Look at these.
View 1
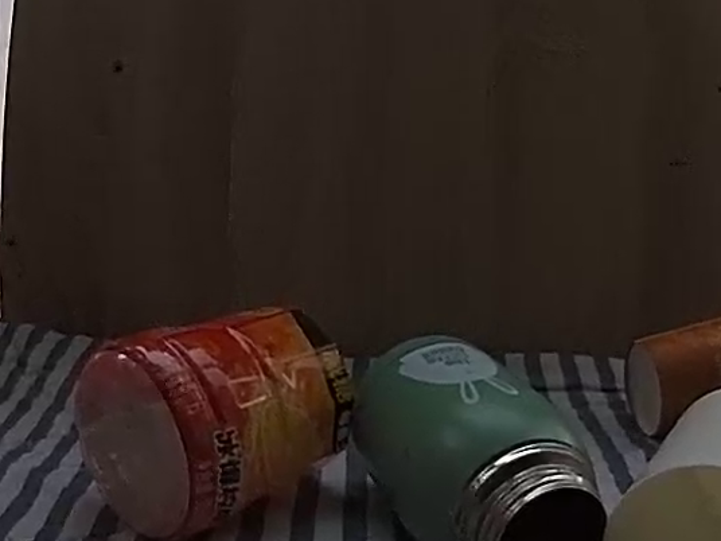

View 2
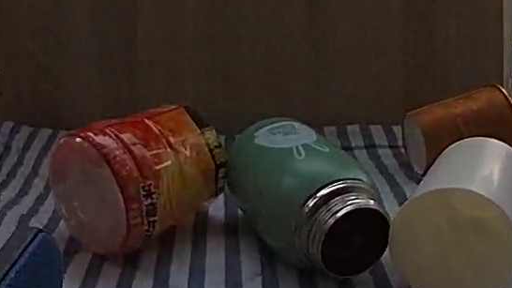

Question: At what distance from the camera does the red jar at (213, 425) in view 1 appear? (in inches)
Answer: About 12 inches.

